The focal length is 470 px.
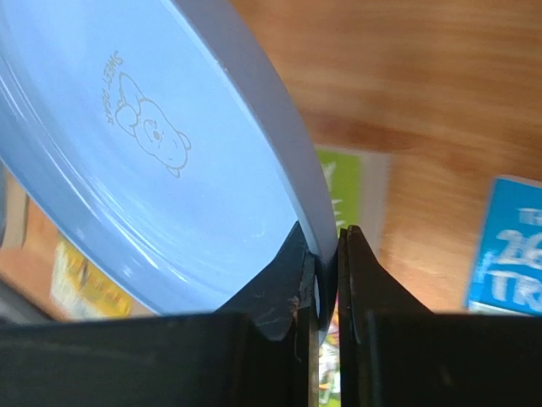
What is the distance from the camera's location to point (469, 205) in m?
0.245

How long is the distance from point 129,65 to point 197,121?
0.028 meters

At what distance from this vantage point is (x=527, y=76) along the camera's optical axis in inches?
8.64

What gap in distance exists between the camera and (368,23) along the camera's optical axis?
0.271m

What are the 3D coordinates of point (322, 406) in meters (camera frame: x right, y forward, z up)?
(0.032, 0.288, -0.122)

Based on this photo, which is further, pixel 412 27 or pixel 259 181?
pixel 412 27

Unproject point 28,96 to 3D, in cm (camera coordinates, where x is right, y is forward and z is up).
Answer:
(-9.7, 20.3, 4.4)

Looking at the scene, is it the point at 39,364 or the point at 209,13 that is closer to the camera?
the point at 39,364

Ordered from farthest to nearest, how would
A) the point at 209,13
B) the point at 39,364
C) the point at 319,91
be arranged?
the point at 319,91 → the point at 209,13 → the point at 39,364

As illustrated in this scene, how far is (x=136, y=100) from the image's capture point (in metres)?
0.166

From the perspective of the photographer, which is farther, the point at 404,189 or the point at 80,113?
the point at 404,189

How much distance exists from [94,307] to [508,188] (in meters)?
0.392

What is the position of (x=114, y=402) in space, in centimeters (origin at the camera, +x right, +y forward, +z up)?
(-1.0, 3.3, -1.3)

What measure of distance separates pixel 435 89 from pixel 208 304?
0.164 meters

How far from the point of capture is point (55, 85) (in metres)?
0.192

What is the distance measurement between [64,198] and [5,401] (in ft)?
0.663

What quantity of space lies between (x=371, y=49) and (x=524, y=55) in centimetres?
8.8

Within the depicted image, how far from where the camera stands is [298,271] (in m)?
0.104

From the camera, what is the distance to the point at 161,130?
168 millimetres

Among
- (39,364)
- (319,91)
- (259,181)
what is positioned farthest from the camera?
(319,91)

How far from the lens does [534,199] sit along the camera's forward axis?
20.4cm

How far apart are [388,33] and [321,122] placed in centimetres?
6.9

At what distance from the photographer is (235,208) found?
0.542ft
